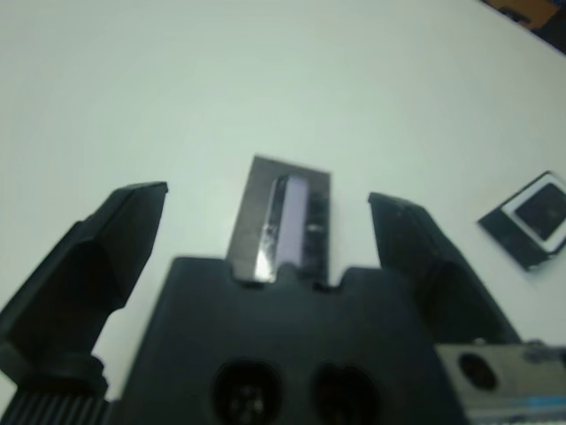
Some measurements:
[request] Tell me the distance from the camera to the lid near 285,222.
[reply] ~5.6 inches.
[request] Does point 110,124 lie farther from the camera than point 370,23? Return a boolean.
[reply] False
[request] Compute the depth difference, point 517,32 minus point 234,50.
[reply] ~12.3 inches.
